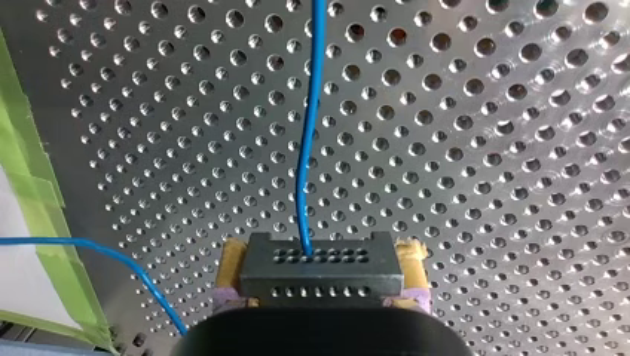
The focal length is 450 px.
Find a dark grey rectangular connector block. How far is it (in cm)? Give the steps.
Position in the image: (351, 273)
Endpoints: (242, 269), (400, 269)
Span in pixels = 400 − 242 = 158 px
Actual span ≈ 4.0 cm
Depth = focal length × actual span ÷ span in pixels = 450 × 4.0 ÷ 158 = 11.4 cm
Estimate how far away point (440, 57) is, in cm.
21.4
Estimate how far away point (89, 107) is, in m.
0.28
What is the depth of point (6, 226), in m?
0.38
